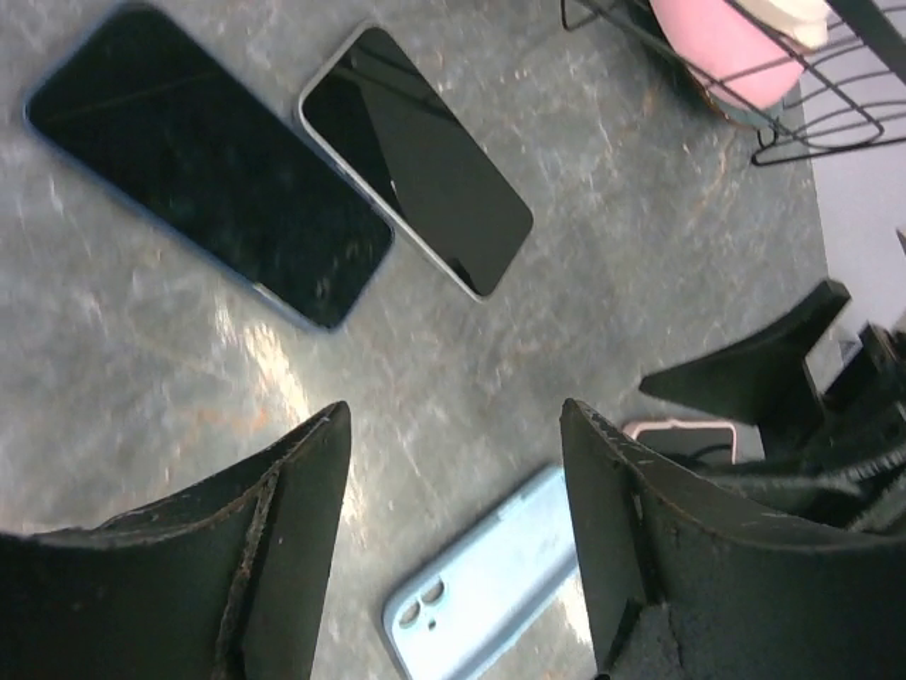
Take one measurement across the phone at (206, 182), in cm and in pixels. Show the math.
Physical size ~ 6.6 cm
Edge pixels: (171, 226), (266, 109)
Apparent size = sqrt((266 - 171)**2 + (226 - 109)**2) = 151 px
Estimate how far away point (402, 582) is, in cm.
30.5
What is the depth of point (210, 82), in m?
0.23
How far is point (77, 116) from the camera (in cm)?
20.2
